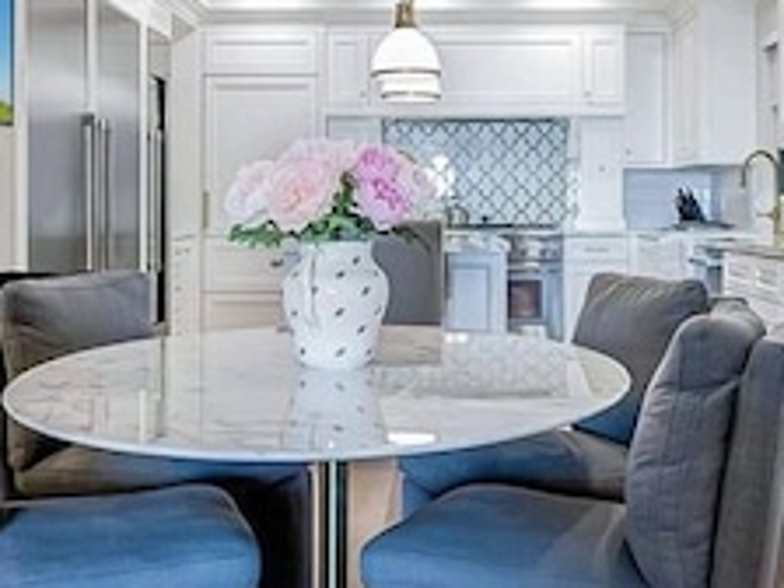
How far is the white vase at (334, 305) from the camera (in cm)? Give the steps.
Edge pixels: (335, 240), (334, 371)
Physical size ≈ 25.9 cm
Size in the image = √((335 - 334)² + (371 - 240)²) = 131 px
Focal length ≈ 1180 px
Depth = focal length × physical size / size in the image = 1180 × 25.9 / 131 = 233.3 cm
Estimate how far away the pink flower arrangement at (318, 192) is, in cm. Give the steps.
Edge pixels: (225, 200), (437, 184)
Physical size ≈ 40.4 cm
Size in the image = √((437 - 225)² + (200 - 184)²) = 213 px
Depth = focal length × physical size / size in the image = 1180 × 40.4 / 213 = 223.8 cm
